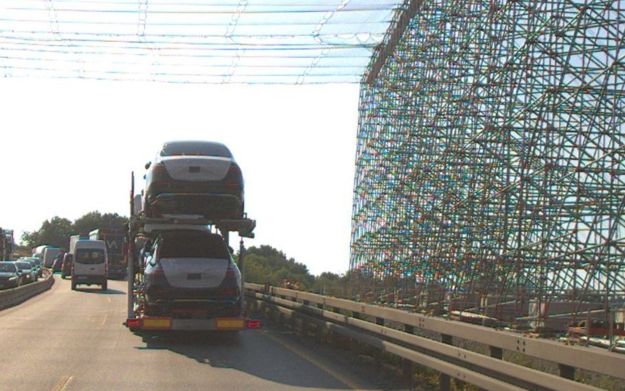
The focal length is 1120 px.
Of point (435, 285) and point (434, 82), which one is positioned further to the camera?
point (434, 82)

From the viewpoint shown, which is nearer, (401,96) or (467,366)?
(467,366)

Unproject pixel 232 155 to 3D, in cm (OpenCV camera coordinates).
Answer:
(-151, -73, 2104)

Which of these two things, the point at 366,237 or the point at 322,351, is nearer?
the point at 322,351

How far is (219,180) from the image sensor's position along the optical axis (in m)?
20.4

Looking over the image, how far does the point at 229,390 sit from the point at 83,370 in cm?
307

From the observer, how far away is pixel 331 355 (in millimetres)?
19066

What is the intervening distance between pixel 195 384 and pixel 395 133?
50.1 m

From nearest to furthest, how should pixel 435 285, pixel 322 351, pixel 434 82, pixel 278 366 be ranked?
1. pixel 278 366
2. pixel 322 351
3. pixel 435 285
4. pixel 434 82

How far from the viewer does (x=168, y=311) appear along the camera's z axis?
71.9 feet

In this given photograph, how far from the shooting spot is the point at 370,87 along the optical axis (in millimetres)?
79268

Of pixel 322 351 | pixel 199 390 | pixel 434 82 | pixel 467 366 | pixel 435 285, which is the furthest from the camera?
pixel 434 82

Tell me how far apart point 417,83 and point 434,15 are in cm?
361

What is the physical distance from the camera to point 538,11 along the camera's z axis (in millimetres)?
40456

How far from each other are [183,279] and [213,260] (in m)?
0.70

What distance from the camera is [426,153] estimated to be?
173ft

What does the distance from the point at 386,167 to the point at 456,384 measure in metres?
54.3

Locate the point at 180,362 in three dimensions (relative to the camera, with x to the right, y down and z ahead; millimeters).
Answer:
(-2040, 2444, 17102)

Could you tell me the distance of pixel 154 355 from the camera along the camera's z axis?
1832 centimetres

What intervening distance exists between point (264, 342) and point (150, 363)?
4.86 metres

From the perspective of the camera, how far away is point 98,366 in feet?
52.4

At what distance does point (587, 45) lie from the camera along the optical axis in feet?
115

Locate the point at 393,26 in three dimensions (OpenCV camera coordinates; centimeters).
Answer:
(489, -978, 6953)
